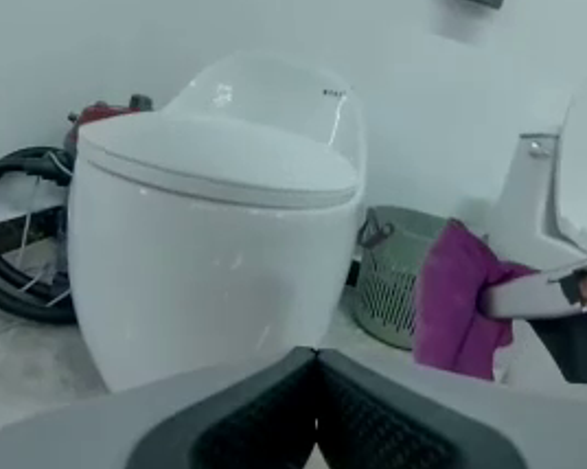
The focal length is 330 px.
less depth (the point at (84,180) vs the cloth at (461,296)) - the cloth at (461,296)
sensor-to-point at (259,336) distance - 32.2 cm
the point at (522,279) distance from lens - 20.9 cm
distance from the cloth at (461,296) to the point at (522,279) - 4.8 cm
